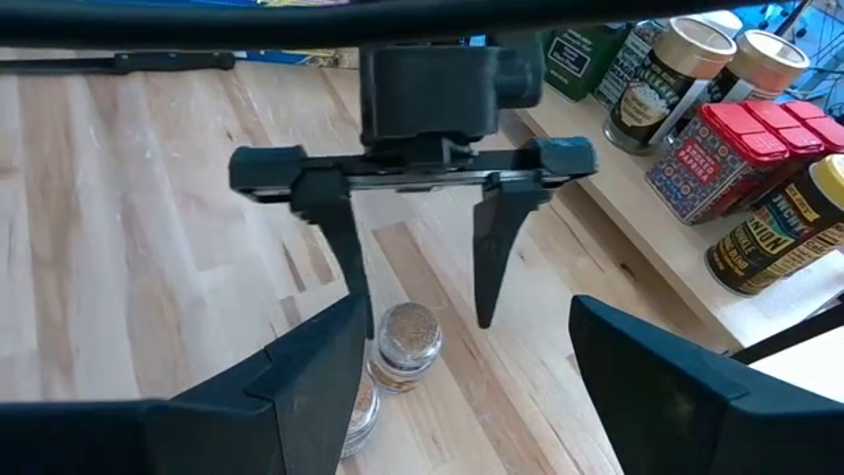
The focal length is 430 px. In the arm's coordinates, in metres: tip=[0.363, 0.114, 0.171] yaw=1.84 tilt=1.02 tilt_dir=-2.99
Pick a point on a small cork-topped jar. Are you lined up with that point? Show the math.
Small cork-topped jar: pixel (409, 338)
Going straight down, the gripper lands at: (387, 456)
Offset right in the picture ~ 0.003 m
Offset up in the picture ~ 0.052 m
Picture right, in the arm's axes = (cos(yaw), sin(yaw)) = (cos(1.84), sin(1.84)) = (-0.266, 0.964)
Picture up, in the arm's axes = (-sin(yaw), cos(yaw)) = (-0.964, -0.266)
Move = offset right * picture right + offset up * picture up = 0.003 * (-0.266, 0.964) + 0.052 * (-0.964, -0.266) = (-0.051, -0.011) m
New position = tip + move = (0.363, 0.114) + (-0.051, -0.011) = (0.312, 0.103) m
Length of the move = sqrt((-0.051)**2 + (-0.011)**2) = 0.052 m
Lined up (within 0.02 m)? 0.052 >= 0.02, so no
